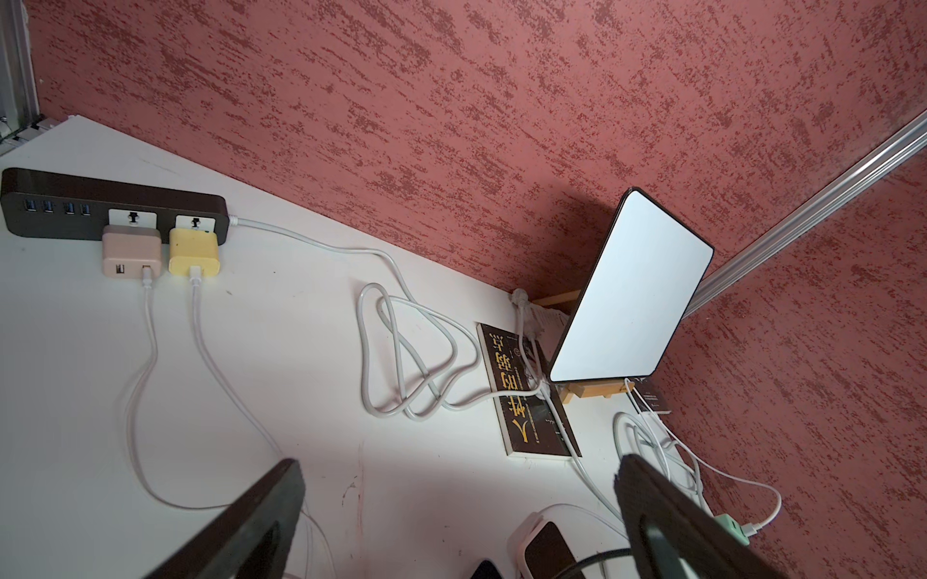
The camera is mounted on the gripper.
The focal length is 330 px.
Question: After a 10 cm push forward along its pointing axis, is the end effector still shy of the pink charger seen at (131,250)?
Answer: yes

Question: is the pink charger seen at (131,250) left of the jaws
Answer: yes

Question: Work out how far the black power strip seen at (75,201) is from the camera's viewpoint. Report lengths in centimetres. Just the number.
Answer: 29.0

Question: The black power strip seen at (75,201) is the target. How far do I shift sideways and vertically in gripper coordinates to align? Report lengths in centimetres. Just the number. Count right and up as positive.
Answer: -34.4, 2.2

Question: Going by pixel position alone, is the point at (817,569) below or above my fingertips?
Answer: below

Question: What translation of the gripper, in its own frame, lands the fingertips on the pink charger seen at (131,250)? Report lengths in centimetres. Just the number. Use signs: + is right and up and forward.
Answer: -31.3, -2.2, 22.9

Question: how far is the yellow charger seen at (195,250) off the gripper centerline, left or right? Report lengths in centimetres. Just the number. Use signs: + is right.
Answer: -28.2

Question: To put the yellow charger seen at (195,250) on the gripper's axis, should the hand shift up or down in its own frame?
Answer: down

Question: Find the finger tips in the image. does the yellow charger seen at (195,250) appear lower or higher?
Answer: higher

